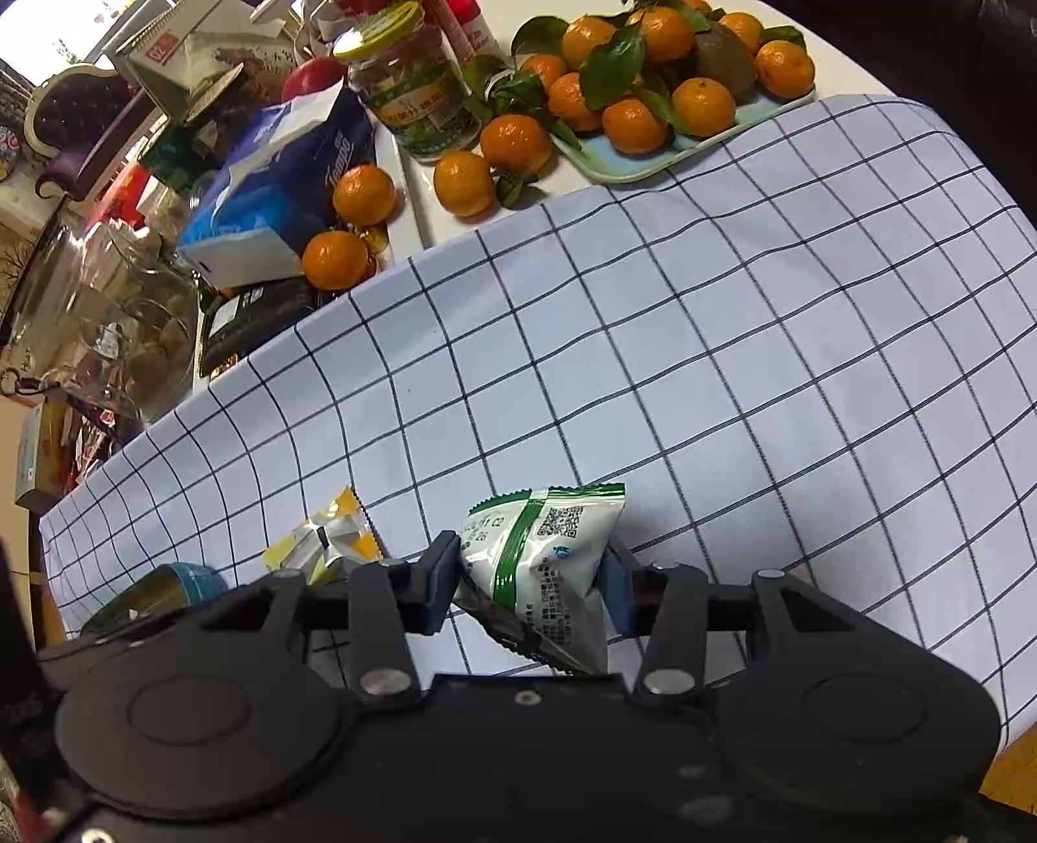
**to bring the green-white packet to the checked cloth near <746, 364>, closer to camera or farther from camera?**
Farther

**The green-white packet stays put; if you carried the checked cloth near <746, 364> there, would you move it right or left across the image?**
Left

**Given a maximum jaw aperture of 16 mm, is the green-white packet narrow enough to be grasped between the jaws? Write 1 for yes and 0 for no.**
0

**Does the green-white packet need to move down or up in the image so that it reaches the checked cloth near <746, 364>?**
Up

